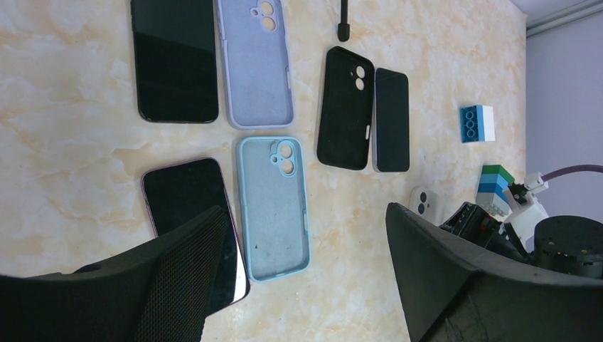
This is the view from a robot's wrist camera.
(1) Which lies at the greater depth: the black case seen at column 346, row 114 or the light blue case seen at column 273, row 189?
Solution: The black case
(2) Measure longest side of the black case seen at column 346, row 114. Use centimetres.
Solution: 15.3 centimeters
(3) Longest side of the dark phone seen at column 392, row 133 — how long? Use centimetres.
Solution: 14.4 centimeters
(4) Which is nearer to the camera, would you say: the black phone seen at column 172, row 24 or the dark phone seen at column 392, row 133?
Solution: The black phone
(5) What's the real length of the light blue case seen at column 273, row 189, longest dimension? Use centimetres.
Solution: 15.3 centimeters
